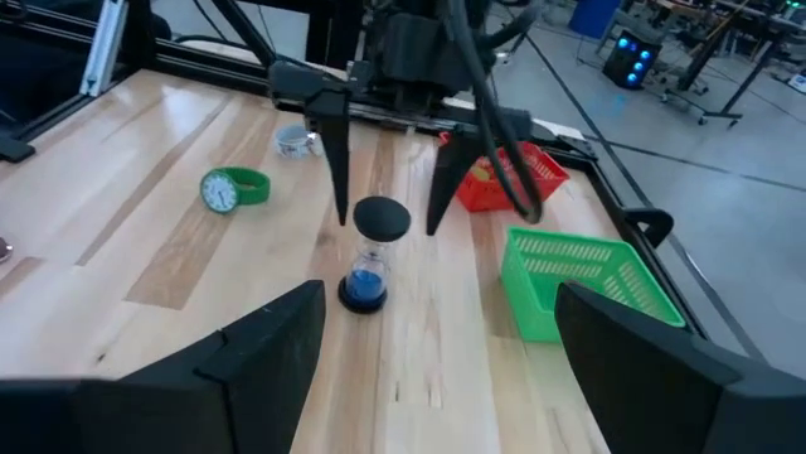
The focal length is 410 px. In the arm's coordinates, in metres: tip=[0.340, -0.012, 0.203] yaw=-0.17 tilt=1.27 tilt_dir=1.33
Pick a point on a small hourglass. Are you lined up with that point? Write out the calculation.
Small hourglass: pixel (382, 218)
Going straight down, the gripper lands: below the picture
Gap right in the picture ≈ -0.002 m
Gap up in the picture ≈ 0.181 m
Picture right, in the arm's axes = (cos(yaw), sin(yaw)) = (cos(-0.17), sin(-0.17)) = (0.986, -0.169)
Picture up, in the arm's axes = (-sin(yaw), cos(yaw)) = (0.169, 0.986)
Move = gap right × picture right + gap up × picture up = -0.002 × (0.986, -0.169) + 0.181 × (0.169, 0.986) = (0.029, 0.179) m
New position = tip + move = (0.340, -0.012) + (0.029, 0.179) = (0.369, 0.167) m
Distance to move = √(0.029² + 0.179²) = 0.181 m
Lined up (within 0.02 m)? 0.181 ≥ 0.02, so no
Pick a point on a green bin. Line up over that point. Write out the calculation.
Green bin: pixel (549, 257)
Going straight down, the gripper lands: below the picture
Gap right in the picture ≈ 0.198 m
Gap up in the picture ≈ 0.261 m
Picture right, in the arm's axes = (cos(yaw), sin(yaw)) = (cos(-0.17), sin(-0.17)) = (0.986, -0.169)
Picture up, in the arm's axes = (-sin(yaw), cos(yaw)) = (0.169, 0.986)
Move = gap right × picture right + gap up × picture up = 0.198 × (0.986, -0.169) + 0.261 × (0.169, 0.986) = (0.239, 0.224) m
New position = tip + move = (0.340, -0.012) + (0.239, 0.224) = (0.579, 0.212) m
Distance to move = √(0.239² + 0.224²) = 0.328 m
Already lined up (within 0.02 m)? 0.328 ≥ 0.02, so no
